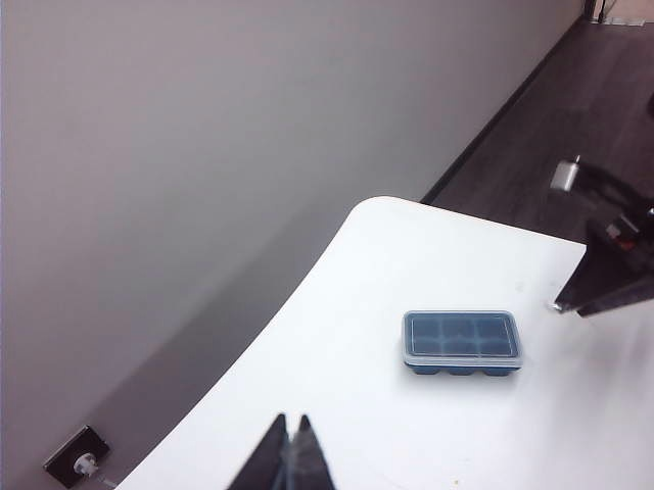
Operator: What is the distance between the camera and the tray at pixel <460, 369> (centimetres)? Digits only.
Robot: 45.3
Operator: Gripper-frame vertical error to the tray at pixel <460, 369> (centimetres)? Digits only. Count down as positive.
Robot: 24.5
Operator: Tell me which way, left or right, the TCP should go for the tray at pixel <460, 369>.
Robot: right
